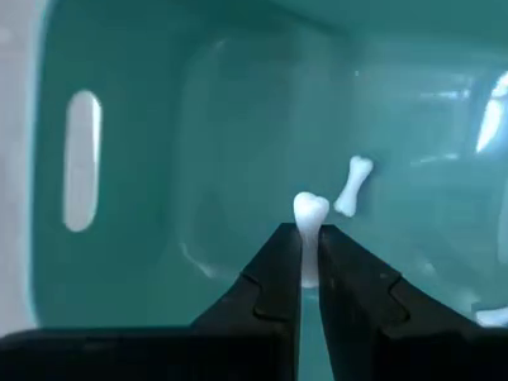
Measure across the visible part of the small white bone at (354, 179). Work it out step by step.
Physical size ≈ 2.5 cm
Endpoints: (342, 212), (363, 158)
Size in the image = sqrt((363 - 342)^2 + (212 - 158)^2) = 58 px
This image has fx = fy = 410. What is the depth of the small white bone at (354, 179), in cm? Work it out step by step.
Distance = focal length * physical size / size in the image = 410 * 2.5 / 58 = 17.7 cm
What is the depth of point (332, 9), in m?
0.147
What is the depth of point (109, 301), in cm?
15.1
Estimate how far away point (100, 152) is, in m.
0.147
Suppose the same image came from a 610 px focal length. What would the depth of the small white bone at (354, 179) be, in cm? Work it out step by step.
Distance = focal length * physical size / size in the image = 610 * 2.5 / 58 = 26.3 cm
